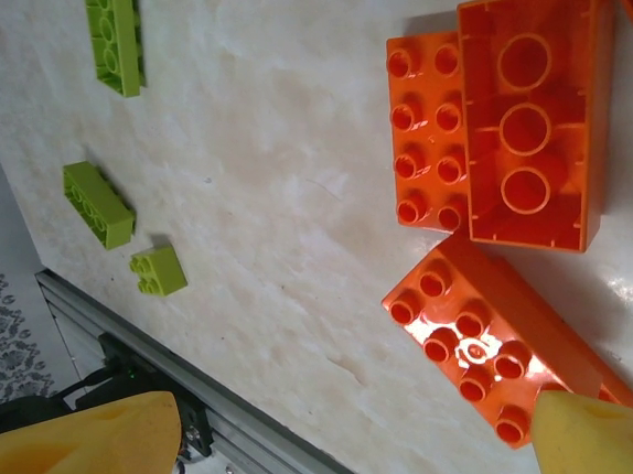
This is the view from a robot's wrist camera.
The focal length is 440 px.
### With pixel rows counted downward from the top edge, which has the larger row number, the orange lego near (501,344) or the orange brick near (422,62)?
the orange lego

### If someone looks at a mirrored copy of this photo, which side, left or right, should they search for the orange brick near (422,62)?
left

